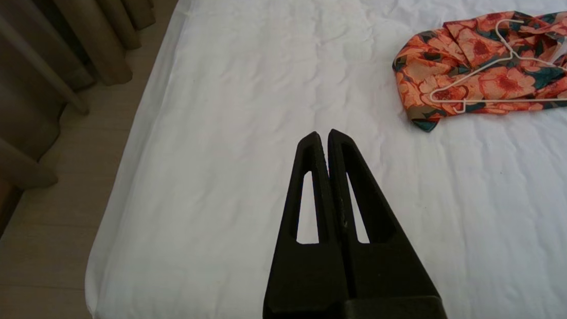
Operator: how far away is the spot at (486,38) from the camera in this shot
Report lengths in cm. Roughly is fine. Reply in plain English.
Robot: The spot at (486,38) has a depth from the camera of 70 cm.
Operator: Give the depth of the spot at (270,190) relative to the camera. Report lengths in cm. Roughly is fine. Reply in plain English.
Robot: Seen from the camera, the spot at (270,190) lies at a depth of 55 cm.
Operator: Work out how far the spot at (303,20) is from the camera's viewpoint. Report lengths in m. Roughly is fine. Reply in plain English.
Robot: The camera sees the spot at (303,20) at a depth of 0.80 m.
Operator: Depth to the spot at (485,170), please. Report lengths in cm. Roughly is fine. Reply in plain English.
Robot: From where the picture was taken, the spot at (485,170) is about 58 cm away.
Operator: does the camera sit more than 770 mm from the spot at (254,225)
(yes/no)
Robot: no
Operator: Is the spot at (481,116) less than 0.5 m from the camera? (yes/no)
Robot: no
